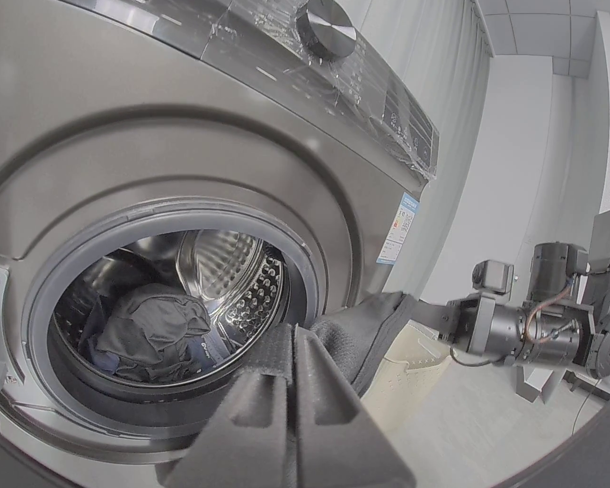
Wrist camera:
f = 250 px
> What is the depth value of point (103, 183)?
Seen from the camera, point (103, 183) lies at a depth of 5.1 in.
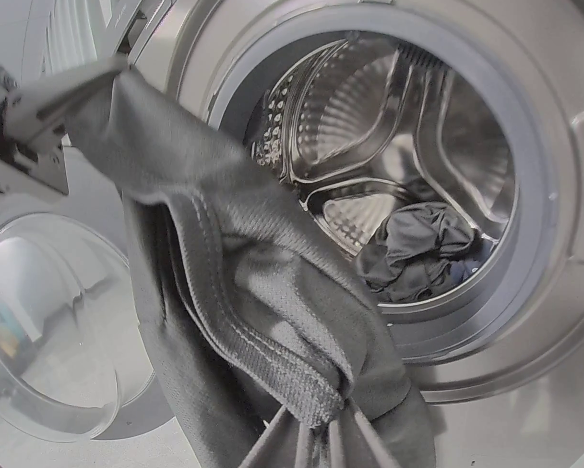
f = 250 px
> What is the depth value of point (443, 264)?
Seen from the camera, point (443, 264) lies at a depth of 12.4 in.
